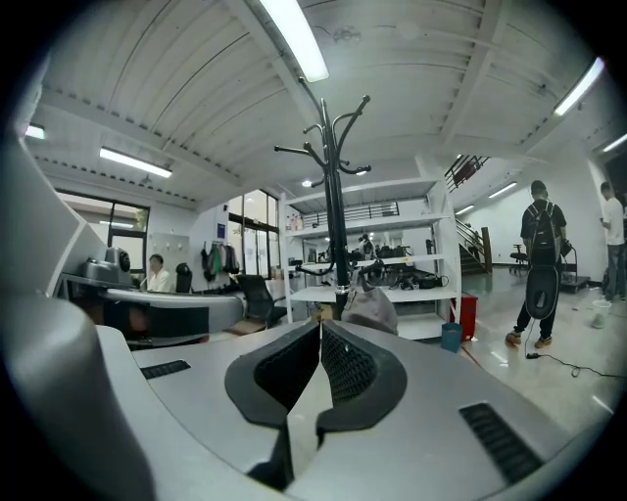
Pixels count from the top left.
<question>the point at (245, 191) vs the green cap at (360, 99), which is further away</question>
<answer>I don't see the green cap anywhere in the frame.</answer>
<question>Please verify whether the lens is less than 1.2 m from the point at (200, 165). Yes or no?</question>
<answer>No</answer>
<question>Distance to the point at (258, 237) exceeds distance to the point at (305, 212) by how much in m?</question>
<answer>3.26 m</answer>
